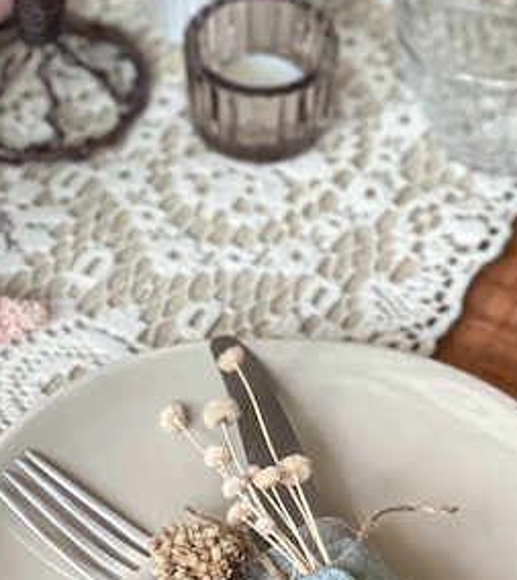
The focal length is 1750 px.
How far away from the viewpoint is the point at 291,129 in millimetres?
885

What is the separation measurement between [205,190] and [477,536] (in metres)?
0.24

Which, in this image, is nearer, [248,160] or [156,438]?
[156,438]

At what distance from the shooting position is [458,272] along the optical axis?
2.74 ft

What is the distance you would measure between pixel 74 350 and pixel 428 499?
7.1 inches

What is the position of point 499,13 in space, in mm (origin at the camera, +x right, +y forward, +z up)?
(117, 854, 135)

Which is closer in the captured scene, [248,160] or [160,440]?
[160,440]

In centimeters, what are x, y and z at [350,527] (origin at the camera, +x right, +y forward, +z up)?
(4, 72, -10)

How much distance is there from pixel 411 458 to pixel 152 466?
0.11 m

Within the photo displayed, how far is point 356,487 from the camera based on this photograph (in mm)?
743

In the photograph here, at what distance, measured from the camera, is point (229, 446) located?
736 mm

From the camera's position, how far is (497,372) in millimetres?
804

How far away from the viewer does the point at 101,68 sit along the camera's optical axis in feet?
3.06

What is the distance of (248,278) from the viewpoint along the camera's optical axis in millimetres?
837

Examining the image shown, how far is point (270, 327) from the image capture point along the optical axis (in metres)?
0.82

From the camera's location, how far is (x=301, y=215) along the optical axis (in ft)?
2.84

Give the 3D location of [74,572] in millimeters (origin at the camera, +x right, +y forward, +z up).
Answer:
(-75, 709, -115)

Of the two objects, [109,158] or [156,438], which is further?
[109,158]

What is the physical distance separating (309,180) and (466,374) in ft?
0.54

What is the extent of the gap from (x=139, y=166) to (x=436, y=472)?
0.24m

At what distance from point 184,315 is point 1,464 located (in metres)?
0.13
